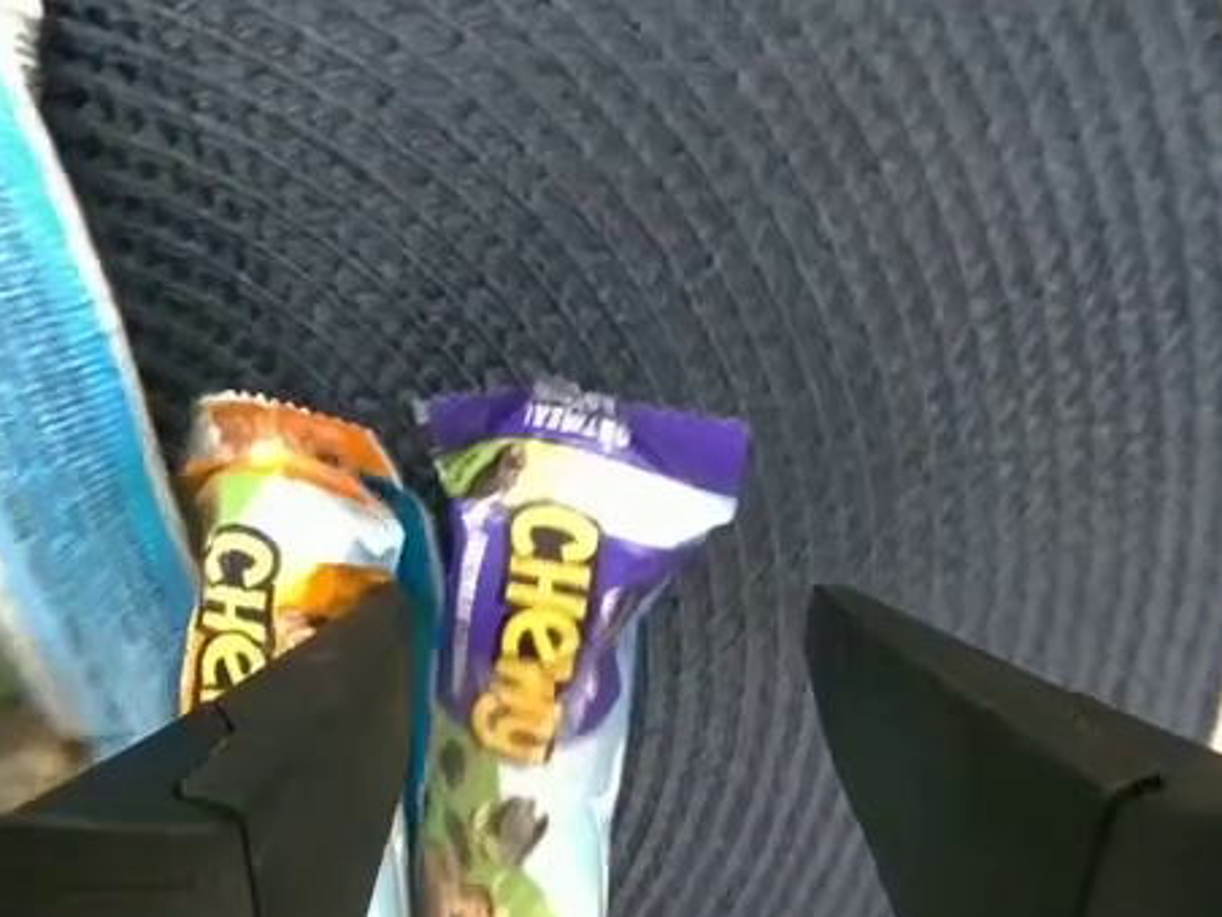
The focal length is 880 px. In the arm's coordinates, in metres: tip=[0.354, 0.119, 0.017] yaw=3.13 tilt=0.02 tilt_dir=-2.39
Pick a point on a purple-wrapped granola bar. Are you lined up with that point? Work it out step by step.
Purple-wrapped granola bar: at (552, 674)
Where the gripper would land: (633, 627)
Error right in the image ≈ -0.010 m
Error up in the image ≈ -0.005 m
Image right, in the arm's axes = (cos(yaw), sin(yaw)) = (cos(3.13), sin(3.13)) = (-1.000, 0.012)
Image up, in the arm's axes = (-sin(yaw), cos(yaw)) = (-0.012, -1.000)
Move = error right × image right + error up × image up = -0.010 × (-1.000, 0.012) + (-0.005) × (-0.012, -1.000) = (0.010, 0.005) m
Goal = tip + move = (0.354, 0.119) + (0.010, 0.005) = (0.364, 0.124) m
Length of the move = √(0.010² + 0.005²) = 0.011 m
Lined up (within 0.02 m)? 0.011 < 0.02, so yes
